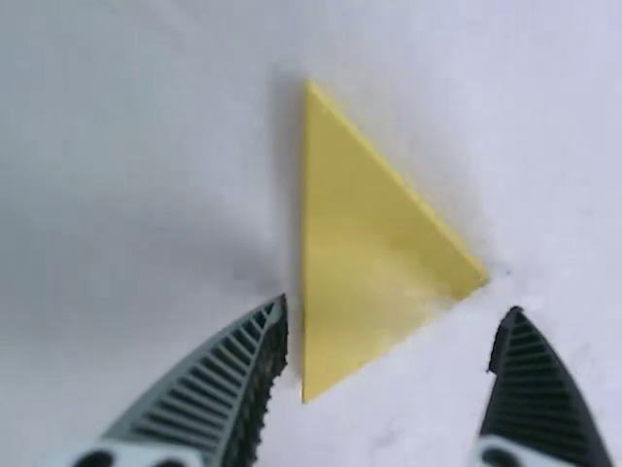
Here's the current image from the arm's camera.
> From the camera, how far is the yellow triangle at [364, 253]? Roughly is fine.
about 5 inches
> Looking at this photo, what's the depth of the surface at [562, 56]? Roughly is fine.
about 4 inches
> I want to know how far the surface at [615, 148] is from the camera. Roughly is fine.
about 4 inches
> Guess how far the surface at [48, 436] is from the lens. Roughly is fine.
about 6 inches
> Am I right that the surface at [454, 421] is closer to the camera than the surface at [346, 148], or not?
no
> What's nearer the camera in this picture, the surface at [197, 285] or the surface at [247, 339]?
the surface at [247, 339]
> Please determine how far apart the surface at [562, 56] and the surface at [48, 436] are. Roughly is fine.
about 8 inches
